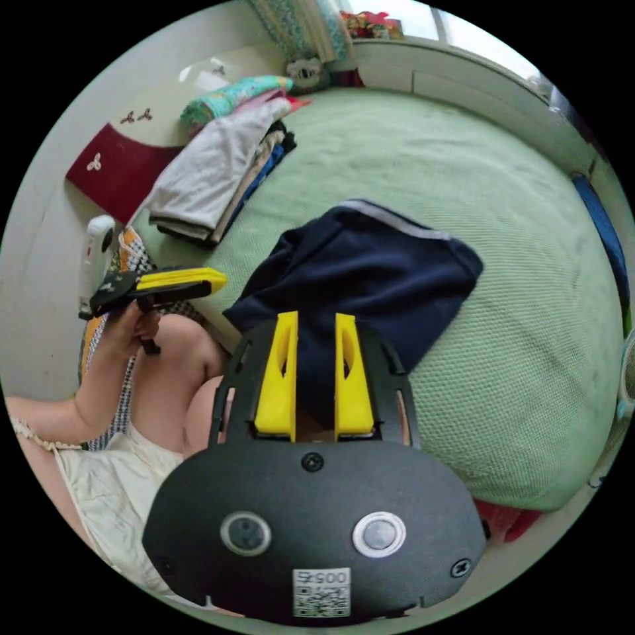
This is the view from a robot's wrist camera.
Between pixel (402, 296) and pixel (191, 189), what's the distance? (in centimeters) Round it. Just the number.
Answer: 46
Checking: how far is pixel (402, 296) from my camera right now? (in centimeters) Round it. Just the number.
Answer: 21
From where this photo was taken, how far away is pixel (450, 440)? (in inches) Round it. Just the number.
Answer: 7
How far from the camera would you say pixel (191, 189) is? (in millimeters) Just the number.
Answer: 280
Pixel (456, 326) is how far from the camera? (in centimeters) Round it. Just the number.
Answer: 20
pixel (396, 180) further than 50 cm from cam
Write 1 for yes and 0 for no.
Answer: 0
